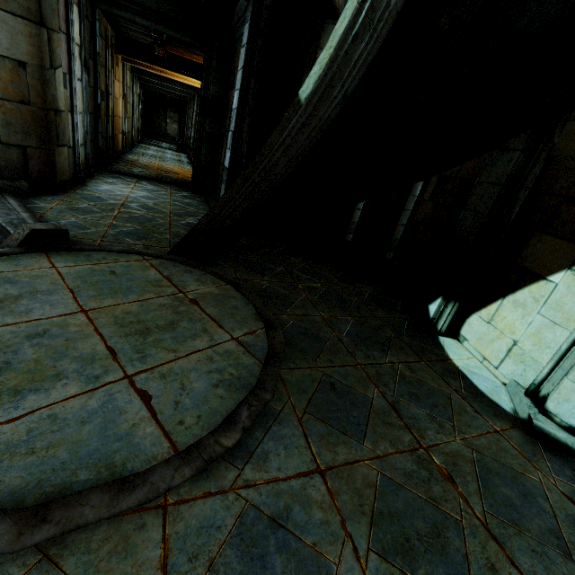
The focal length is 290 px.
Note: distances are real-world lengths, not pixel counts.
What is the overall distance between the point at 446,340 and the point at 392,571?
10.4 feet

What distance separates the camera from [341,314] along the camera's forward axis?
13.1 ft

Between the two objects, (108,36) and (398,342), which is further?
(108,36)

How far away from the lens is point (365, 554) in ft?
5.02

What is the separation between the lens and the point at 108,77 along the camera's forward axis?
891cm

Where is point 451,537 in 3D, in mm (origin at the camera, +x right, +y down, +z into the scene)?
(978, 1492, 1715)

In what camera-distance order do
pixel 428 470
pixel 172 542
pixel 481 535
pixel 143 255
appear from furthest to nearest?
1. pixel 143 255
2. pixel 428 470
3. pixel 481 535
4. pixel 172 542

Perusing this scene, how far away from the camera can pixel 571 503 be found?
214 centimetres

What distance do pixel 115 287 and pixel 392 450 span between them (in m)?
3.15

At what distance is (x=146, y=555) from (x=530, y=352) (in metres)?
3.83

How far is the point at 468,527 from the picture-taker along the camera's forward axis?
1.79 meters

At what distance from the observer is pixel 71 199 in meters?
5.58

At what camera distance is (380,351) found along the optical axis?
3.37m

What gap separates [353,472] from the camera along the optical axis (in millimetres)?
1937

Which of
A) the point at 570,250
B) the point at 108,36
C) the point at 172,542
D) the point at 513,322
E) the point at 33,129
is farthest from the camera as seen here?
the point at 108,36

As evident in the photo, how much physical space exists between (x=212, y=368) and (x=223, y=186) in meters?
5.06

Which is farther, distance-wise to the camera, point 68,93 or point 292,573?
point 68,93

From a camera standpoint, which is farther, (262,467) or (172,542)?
(262,467)

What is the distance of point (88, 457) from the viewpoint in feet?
5.32

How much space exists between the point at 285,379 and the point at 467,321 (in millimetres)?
2953

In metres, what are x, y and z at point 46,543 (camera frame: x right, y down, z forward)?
(-1.07, 1.14, 1.28)

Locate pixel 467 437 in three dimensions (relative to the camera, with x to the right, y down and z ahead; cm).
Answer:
(156, 129, 248)

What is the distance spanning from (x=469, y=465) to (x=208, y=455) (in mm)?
1969
